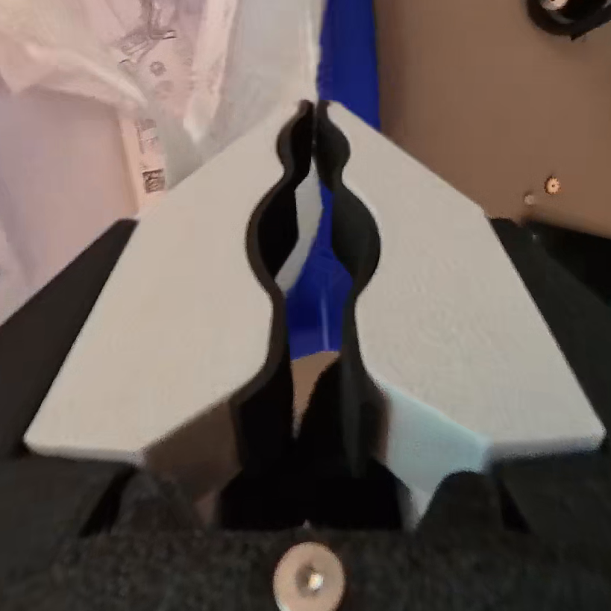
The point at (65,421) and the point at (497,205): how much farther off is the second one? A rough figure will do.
Taking the point at (65,421) as the reference, the point at (497,205) is farther away by 38 cm.
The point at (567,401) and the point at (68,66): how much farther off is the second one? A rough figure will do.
Taking the point at (567,401) as the reference, the point at (68,66) is farther away by 19 cm.
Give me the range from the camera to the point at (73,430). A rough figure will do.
From the look of it, the point at (73,430) is 7 cm from the camera.
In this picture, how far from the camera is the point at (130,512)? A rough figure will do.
The z-distance from the camera to the point at (130,512) is 6 cm.
